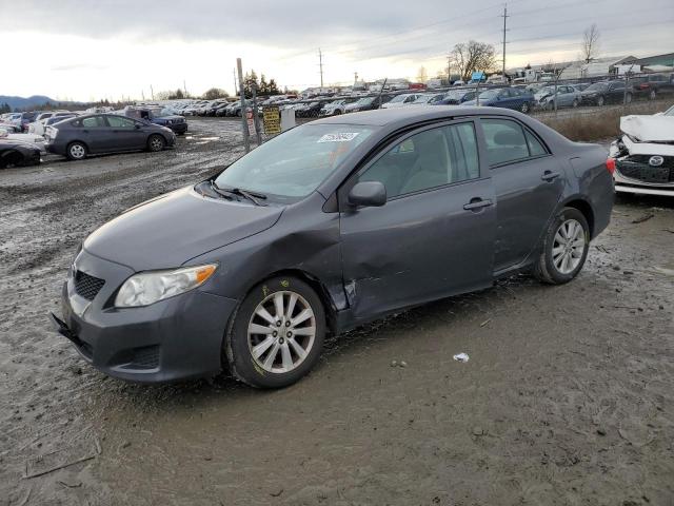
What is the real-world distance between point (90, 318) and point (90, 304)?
0.12 meters

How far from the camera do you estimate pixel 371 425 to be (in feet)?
10.4

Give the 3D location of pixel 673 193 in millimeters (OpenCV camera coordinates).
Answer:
(4567, -808, 7750)

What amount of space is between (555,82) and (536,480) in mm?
16194

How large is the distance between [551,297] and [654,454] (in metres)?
2.23

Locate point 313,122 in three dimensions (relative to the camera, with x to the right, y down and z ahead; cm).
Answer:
(-20, -112, 494)

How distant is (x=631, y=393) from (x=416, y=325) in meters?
1.61

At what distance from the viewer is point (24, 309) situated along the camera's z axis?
5238 mm

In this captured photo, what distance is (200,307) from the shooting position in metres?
3.19

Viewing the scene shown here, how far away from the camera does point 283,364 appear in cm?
357

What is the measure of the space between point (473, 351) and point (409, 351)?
45 cm

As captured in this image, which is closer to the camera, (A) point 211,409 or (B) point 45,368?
(A) point 211,409

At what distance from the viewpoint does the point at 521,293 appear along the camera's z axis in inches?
200

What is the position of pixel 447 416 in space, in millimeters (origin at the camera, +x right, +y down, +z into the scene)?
(620, 923, 3219)

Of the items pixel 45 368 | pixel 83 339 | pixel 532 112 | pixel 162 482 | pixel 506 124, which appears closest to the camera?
pixel 162 482

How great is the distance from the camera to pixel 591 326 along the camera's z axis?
14.3ft

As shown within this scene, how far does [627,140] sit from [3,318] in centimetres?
836

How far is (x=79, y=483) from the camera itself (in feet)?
9.21

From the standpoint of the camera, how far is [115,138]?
20.3 metres

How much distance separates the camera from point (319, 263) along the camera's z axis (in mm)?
3629

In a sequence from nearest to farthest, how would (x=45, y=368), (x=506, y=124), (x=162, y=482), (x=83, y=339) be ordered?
(x=162, y=482)
(x=83, y=339)
(x=45, y=368)
(x=506, y=124)

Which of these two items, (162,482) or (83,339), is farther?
(83,339)

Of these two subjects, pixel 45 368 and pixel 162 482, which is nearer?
pixel 162 482
